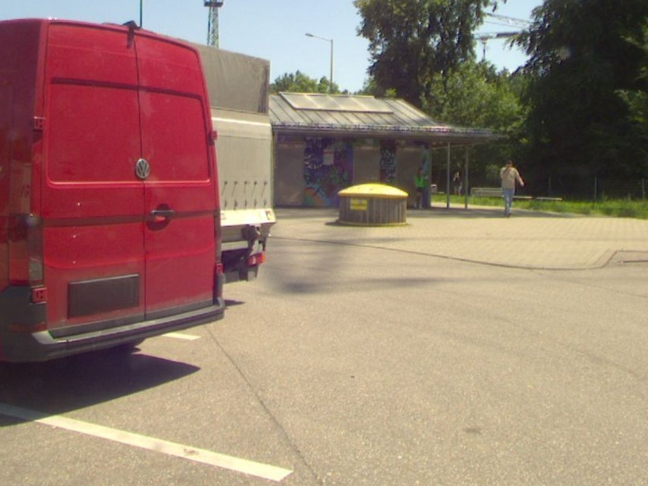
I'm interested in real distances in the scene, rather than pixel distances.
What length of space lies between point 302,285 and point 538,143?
48601 millimetres

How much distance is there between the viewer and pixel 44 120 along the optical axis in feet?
15.6

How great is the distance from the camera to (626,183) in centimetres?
5094

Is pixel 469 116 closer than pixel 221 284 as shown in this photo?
No

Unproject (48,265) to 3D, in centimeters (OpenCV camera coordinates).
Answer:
(-173, 14, 482)

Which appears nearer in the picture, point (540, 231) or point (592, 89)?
point (540, 231)

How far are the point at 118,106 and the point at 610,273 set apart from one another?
31.0 ft

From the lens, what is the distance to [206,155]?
6046 millimetres

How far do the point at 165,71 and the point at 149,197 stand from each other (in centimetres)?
92

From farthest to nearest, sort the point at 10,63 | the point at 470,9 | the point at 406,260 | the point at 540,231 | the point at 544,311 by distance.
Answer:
the point at 470,9 → the point at 540,231 → the point at 406,260 → the point at 544,311 → the point at 10,63

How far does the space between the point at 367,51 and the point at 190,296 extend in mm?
64007

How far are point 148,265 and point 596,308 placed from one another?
573 centimetres

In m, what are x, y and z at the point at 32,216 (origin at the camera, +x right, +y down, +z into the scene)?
(-1.81, -0.16, 4.73)

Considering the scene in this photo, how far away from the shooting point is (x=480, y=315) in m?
8.83

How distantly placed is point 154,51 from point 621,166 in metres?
48.0

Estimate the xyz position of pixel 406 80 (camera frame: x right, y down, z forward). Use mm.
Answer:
(6987, -13406, 66326)

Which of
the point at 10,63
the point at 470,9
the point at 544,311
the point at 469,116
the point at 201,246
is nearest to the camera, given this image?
the point at 10,63

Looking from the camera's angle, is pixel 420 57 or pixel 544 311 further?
pixel 420 57

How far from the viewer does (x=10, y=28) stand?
4.92m

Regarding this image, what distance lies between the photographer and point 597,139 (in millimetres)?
50719

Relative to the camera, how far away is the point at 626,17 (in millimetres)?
52325

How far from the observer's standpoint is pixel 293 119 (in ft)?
93.2

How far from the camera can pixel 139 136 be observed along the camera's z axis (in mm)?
5383
